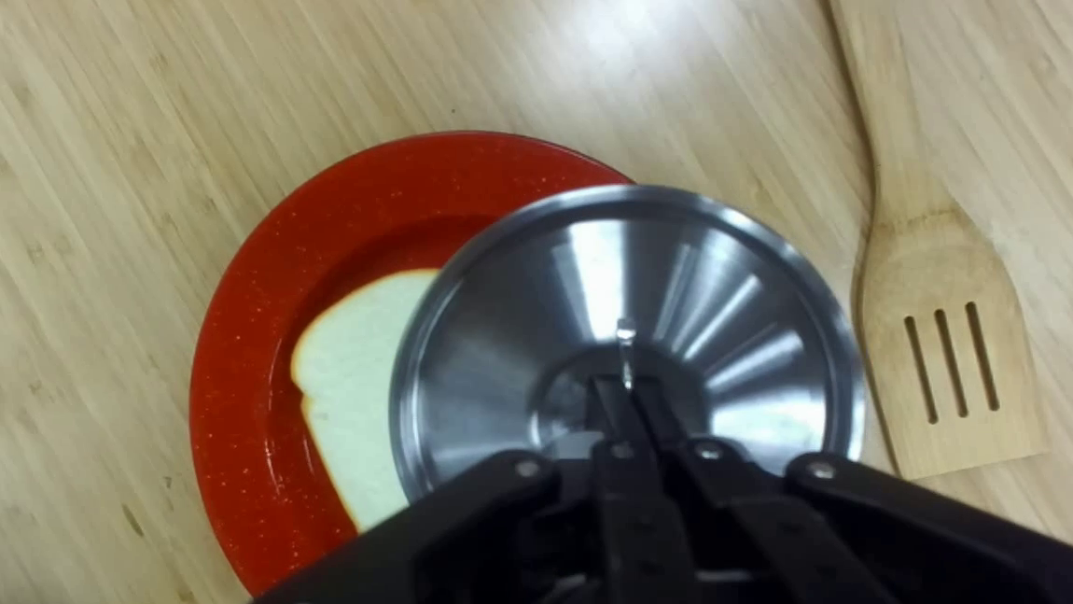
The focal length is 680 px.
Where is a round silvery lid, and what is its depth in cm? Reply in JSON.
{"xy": [626, 281], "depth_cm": 17.2}
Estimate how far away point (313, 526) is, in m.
0.33
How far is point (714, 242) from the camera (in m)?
0.17
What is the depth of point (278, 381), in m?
0.33
